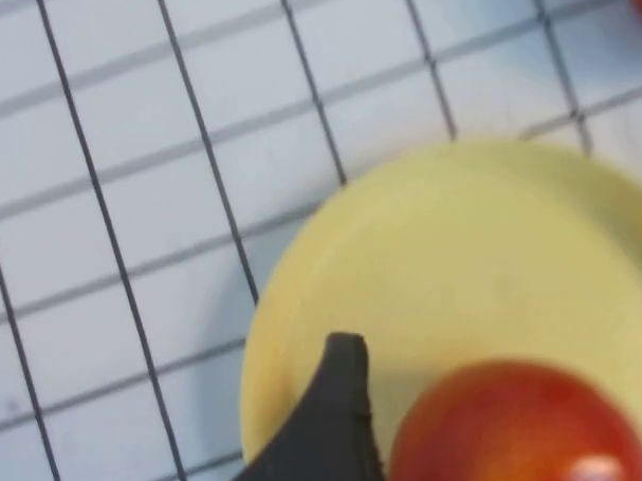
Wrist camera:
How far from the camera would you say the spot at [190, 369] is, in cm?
about 25.8 cm
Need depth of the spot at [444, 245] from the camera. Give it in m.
about 0.254 m
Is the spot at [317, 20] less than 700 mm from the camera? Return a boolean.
true
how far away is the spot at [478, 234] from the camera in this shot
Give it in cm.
about 25.4 cm
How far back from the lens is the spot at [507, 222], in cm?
about 25.3 cm
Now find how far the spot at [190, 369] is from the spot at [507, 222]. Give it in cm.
about 13.9 cm
